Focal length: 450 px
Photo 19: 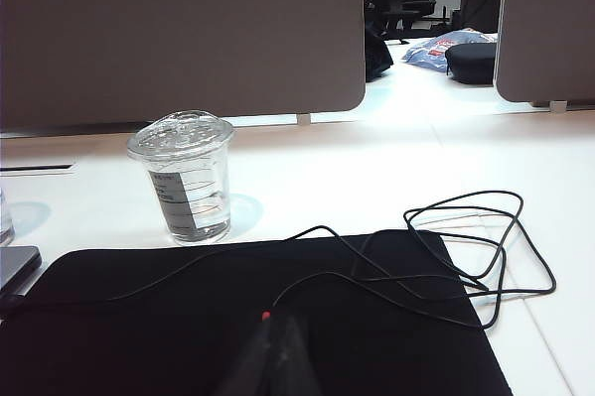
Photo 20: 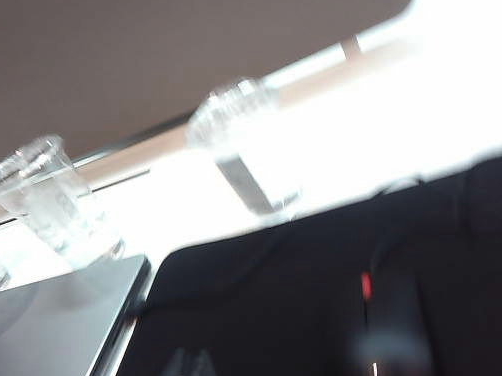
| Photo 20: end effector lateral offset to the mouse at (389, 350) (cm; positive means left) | -9 |
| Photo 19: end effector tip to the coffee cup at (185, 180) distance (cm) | 33 |
